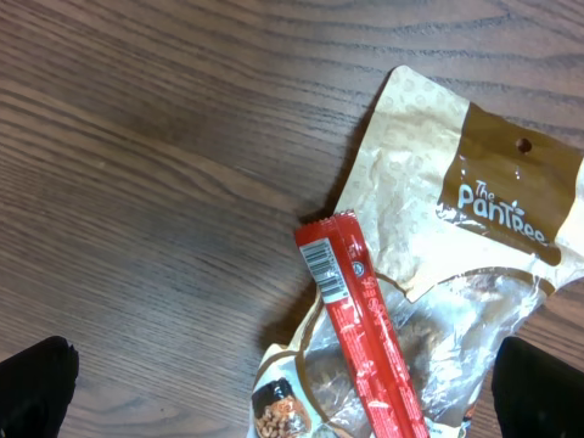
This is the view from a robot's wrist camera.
Operator: Check which is nearer my gripper tips — the beige snack pouch or the red stick pack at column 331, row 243. Return JSON.
Robot: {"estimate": "red stick pack"}
Operator: What does the arm have to do, in the gripper's frame, to bring its fingertips to the brown header, in centimetres? A rough figure will do. Return JSON. Positive means right and up and forward.
Robot: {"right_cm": 12, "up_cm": 1, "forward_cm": 11}
